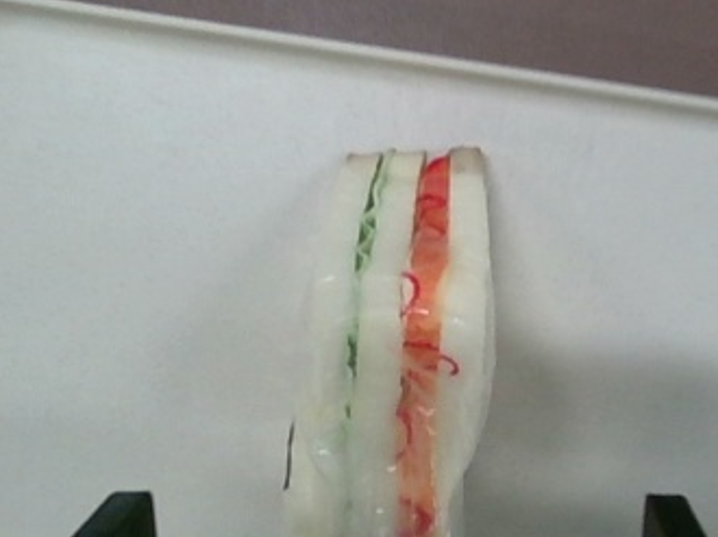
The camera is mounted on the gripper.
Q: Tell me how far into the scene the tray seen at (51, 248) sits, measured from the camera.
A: Seen from the camera, the tray seen at (51, 248) lies at a depth of 300 millimetres.
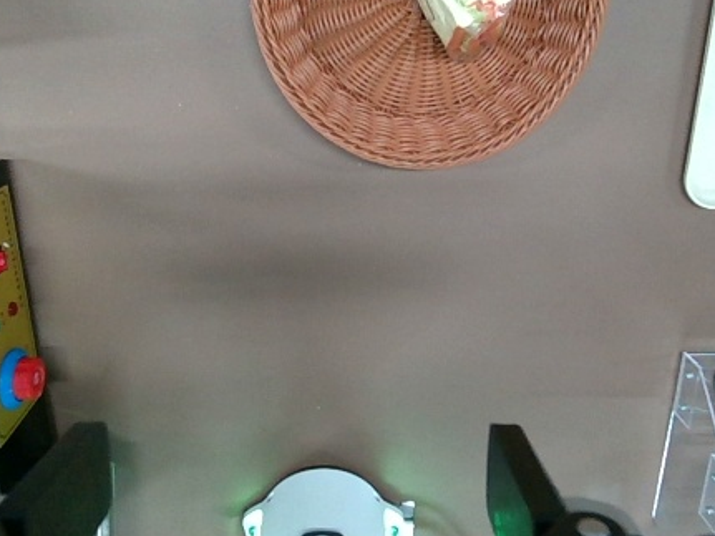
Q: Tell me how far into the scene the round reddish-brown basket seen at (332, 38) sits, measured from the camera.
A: Seen from the camera, the round reddish-brown basket seen at (332, 38) lies at a depth of 567 millimetres.
